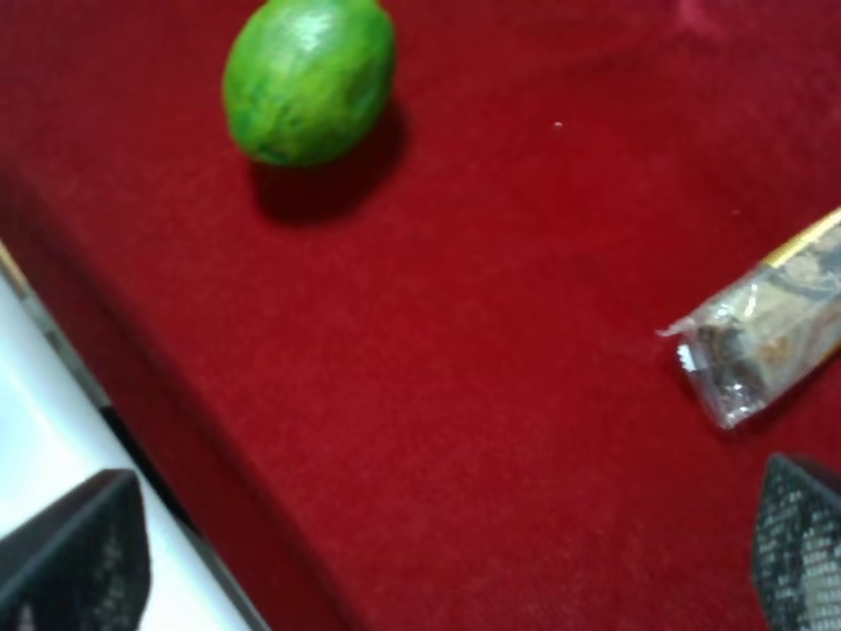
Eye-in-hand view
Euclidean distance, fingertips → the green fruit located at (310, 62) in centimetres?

24.2cm

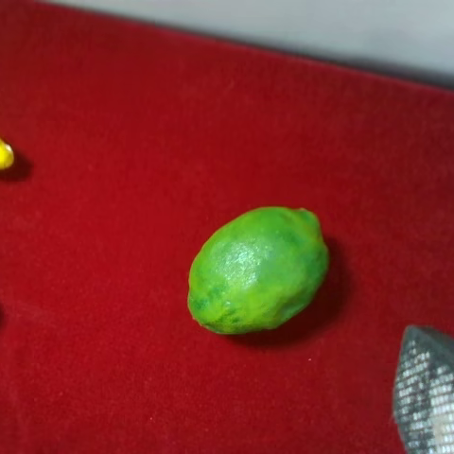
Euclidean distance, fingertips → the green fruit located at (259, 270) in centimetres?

19.2cm

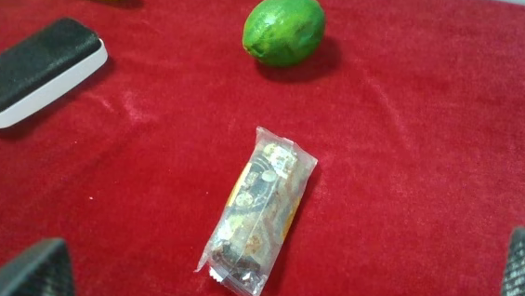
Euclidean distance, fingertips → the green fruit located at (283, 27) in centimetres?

41.0cm

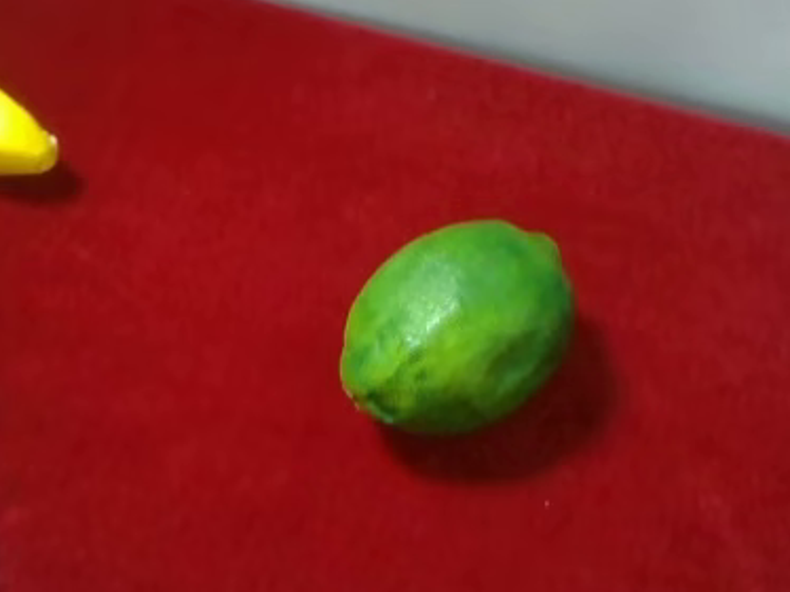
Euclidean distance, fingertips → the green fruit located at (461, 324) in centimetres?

29.4cm

